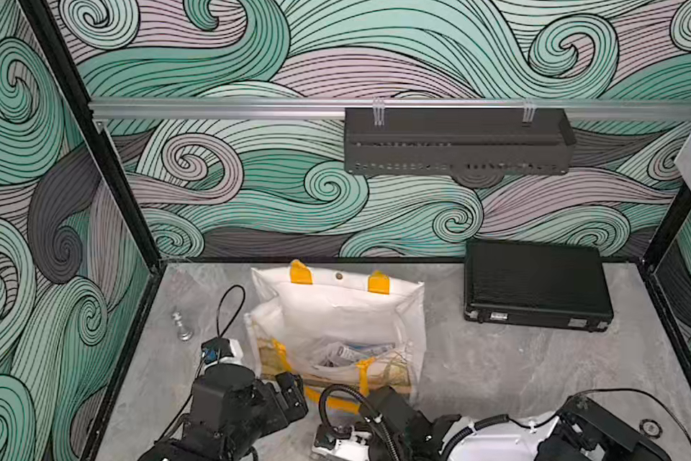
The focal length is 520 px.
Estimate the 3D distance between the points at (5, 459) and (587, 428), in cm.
82.8
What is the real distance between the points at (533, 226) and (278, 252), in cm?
60.3
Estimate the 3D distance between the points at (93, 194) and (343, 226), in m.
0.514
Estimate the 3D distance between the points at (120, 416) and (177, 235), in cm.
44.7
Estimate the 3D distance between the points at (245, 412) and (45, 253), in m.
0.544
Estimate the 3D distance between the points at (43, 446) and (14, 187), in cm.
42.4
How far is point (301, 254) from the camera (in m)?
1.254
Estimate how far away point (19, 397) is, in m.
0.822
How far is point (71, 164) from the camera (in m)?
0.960
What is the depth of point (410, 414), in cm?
75.0
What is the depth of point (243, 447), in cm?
62.5
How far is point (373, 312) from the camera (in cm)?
95.3
